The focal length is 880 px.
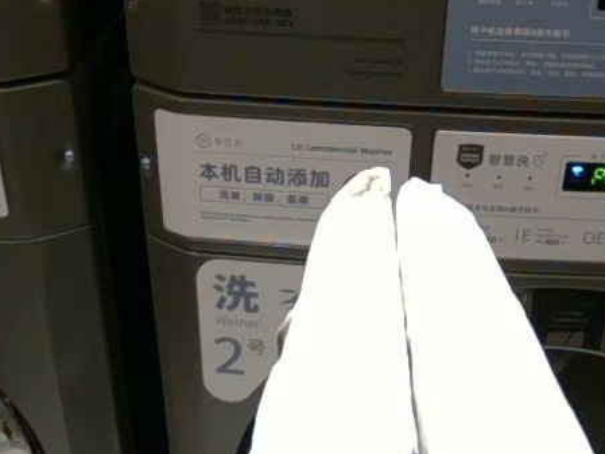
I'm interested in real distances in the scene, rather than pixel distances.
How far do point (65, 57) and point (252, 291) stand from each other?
0.773 ft

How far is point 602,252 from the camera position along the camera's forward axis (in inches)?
26.80

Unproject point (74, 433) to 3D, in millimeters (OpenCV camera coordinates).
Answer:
(-223, 202, 859)

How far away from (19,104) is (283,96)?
0.675 ft

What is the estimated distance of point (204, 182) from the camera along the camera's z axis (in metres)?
0.687

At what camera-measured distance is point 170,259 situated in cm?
73.5

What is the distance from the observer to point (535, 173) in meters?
0.651

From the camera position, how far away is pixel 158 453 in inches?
38.19

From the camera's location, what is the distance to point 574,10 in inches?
23.16

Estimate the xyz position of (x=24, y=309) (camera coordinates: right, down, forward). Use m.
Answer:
(-0.244, 0.073, 0.776)

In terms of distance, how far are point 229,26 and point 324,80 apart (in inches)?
2.96

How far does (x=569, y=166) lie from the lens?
646 mm

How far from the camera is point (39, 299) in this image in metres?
0.772

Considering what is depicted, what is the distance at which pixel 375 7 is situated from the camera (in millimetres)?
600

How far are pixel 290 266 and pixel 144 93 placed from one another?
176 millimetres

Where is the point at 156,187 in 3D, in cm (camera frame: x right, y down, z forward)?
(-11.6, -3.1, 70.6)
